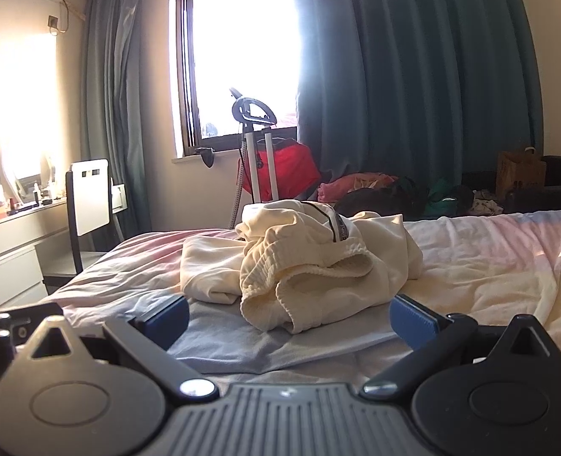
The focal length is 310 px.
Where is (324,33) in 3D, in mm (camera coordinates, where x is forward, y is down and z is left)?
(1515, -1099, -240)

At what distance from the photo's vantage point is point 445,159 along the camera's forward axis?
5.200ft

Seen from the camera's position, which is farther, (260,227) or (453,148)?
(453,148)

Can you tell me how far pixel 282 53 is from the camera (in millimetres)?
1729

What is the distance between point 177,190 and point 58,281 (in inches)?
37.95

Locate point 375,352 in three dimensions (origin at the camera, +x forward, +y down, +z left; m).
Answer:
(0.325, 0.142, -0.107)

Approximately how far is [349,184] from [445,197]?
474 millimetres

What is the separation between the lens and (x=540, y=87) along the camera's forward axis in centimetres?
131.7

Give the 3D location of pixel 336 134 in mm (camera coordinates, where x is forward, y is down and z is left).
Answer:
(1630, -506, -301)

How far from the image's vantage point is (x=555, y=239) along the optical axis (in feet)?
1.591

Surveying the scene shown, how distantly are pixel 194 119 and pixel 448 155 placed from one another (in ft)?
5.307

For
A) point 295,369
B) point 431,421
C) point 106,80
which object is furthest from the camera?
point 106,80

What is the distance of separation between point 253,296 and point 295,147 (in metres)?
1.118

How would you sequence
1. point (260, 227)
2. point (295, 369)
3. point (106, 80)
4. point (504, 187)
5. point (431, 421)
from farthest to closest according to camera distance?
1. point (106, 80)
2. point (504, 187)
3. point (260, 227)
4. point (295, 369)
5. point (431, 421)

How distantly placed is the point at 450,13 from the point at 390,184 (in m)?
1.186

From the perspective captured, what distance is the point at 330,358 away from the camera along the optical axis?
336 mm

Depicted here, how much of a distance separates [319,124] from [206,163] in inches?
28.40

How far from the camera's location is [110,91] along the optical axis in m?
1.776

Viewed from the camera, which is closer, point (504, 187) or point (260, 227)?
point (260, 227)

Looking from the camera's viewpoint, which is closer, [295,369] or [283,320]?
[295,369]

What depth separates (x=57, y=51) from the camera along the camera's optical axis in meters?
1.508

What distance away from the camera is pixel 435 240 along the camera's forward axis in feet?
2.010

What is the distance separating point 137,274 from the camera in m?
0.590
